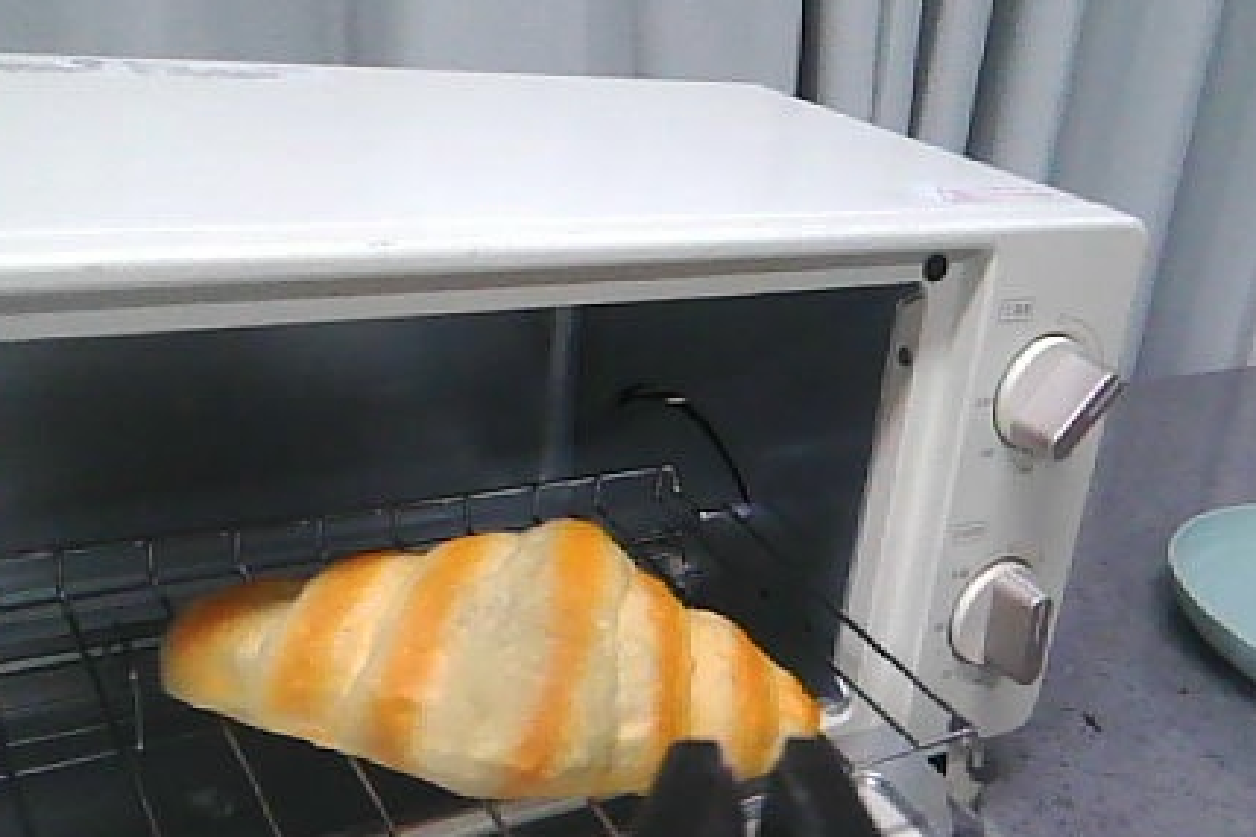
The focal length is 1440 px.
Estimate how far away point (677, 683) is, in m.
0.337
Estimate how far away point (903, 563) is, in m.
0.418
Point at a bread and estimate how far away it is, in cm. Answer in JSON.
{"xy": [505, 665], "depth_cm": 32.4}
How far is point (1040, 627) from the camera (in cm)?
43.2
